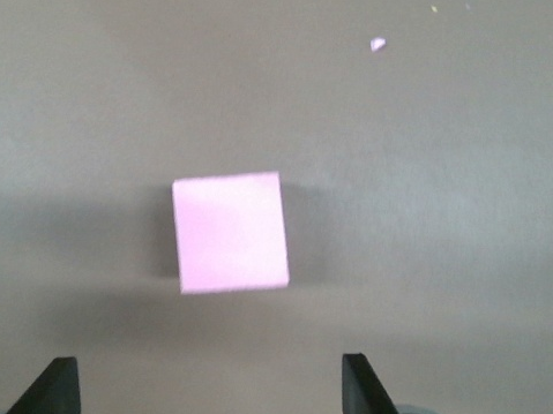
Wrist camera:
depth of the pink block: 10 inches
